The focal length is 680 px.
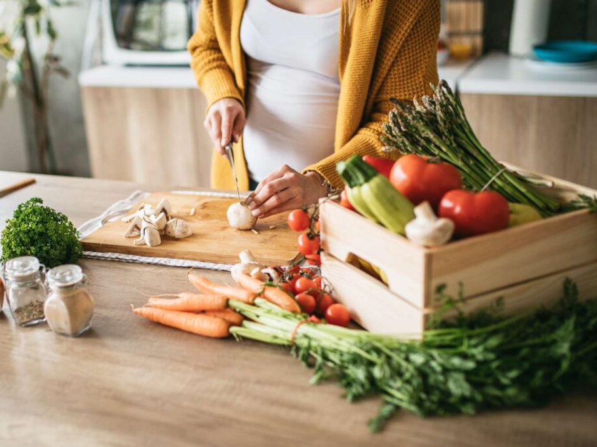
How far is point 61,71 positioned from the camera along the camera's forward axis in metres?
3.75

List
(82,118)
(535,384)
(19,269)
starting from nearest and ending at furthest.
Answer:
(535,384), (19,269), (82,118)

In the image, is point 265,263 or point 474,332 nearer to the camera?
point 474,332

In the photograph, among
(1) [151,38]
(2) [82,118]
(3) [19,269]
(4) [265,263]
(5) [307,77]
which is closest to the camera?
(3) [19,269]

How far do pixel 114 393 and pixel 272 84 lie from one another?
1140 millimetres

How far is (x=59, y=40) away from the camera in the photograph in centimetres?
386

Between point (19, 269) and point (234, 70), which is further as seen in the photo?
point (234, 70)

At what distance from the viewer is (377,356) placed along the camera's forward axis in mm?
973

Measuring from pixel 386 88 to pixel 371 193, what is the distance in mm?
811

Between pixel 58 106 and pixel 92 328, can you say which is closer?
pixel 92 328

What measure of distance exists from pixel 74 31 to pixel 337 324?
3258mm

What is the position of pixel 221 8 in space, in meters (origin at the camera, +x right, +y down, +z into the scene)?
(-0.22, -0.60, 1.91)

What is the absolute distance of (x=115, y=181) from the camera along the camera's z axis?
195cm

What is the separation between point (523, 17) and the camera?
9.91ft

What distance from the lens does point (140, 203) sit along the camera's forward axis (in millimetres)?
1768

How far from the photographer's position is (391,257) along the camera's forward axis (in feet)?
3.33

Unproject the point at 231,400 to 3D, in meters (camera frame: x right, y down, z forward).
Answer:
(-0.10, 0.25, 0.98)

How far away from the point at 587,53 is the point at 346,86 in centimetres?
152

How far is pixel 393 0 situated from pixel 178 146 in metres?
1.86

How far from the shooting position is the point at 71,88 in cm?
397

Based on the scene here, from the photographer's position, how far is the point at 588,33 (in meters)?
3.16

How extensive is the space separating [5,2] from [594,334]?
3.75 metres

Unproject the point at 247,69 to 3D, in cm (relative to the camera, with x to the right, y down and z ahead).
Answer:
(-15, -45, 200)
